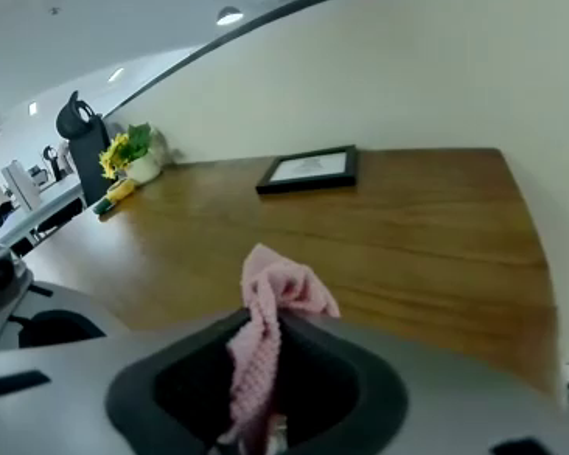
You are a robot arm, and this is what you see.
How far are pixel column 221, row 180 and pixel column 450, row 326 from each other (millimetres)?
About 446 mm.
Give the pixel coordinates of the cloth. Write "can't see it" for anything that's not in the picture.
column 268, row 334
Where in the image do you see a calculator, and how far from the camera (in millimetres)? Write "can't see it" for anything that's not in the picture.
can't see it
